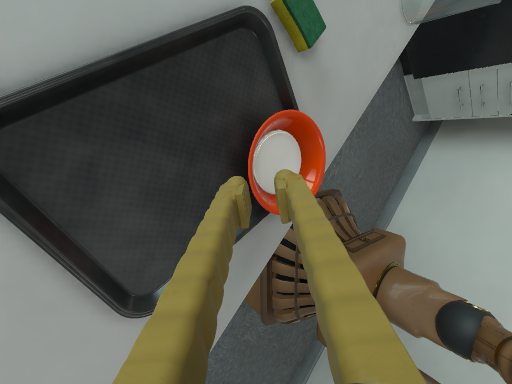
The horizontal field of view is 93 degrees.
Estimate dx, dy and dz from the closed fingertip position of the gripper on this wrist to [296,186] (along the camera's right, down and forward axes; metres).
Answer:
(0.027, -0.007, -0.034)

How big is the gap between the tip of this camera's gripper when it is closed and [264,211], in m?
0.149

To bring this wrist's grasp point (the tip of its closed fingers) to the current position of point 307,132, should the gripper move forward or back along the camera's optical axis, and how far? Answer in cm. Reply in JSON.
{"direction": "forward", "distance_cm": 14.4}

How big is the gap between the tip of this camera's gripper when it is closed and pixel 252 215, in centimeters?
14.6

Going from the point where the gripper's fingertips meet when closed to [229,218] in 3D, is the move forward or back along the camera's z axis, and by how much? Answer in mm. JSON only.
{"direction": "back", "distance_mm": 64}

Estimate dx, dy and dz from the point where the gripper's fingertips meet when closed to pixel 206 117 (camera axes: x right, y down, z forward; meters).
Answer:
(-0.070, -0.099, 0.078)

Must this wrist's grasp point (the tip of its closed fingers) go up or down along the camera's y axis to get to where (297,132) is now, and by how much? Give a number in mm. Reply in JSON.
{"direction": "up", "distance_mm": 96}

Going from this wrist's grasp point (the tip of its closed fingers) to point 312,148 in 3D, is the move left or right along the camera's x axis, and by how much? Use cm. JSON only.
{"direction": "right", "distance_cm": 8.5}

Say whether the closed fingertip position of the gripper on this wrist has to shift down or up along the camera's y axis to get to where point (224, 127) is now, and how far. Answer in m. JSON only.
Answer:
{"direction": "up", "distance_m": 0.091}

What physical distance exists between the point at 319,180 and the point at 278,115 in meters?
0.134

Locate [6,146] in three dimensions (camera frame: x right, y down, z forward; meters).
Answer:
(-0.217, -0.040, 0.211)

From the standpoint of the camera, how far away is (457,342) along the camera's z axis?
63.9 cm

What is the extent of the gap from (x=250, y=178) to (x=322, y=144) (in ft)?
0.478

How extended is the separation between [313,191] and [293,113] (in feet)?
0.423

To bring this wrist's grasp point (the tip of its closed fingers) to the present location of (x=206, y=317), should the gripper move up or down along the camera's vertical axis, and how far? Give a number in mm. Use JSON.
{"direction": "down", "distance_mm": 47}

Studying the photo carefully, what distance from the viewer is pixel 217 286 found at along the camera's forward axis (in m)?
0.117

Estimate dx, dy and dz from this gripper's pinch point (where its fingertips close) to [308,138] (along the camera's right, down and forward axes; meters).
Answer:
(0.077, -0.088, 0.152)

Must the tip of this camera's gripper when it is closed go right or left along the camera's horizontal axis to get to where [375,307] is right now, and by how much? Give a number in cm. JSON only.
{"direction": "right", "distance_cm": 3.1}

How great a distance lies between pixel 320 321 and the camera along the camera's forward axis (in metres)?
0.095

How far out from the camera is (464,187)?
6.428 feet
